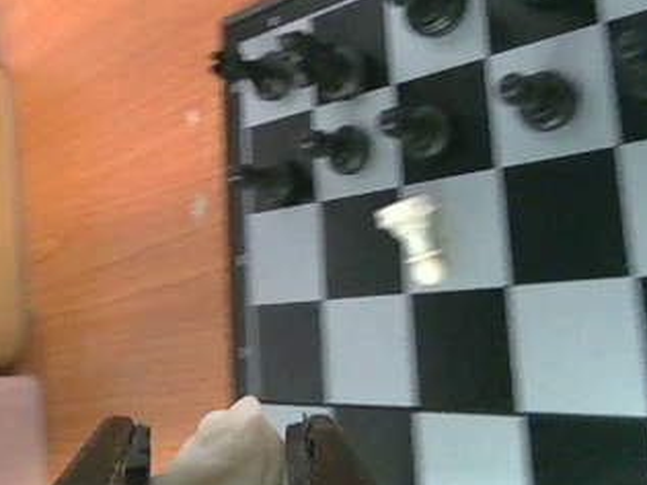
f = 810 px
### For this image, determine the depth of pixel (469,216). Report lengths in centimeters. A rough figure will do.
Looks like 23 cm.

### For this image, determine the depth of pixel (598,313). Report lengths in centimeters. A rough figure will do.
Looks like 21 cm.

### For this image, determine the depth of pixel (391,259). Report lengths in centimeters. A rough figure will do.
Looks like 24 cm.

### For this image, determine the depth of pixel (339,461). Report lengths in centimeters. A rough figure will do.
Looks like 8 cm.

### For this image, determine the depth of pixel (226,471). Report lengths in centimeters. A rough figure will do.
Looks like 10 cm.

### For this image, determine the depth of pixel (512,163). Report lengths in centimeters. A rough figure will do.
Looks like 22 cm.

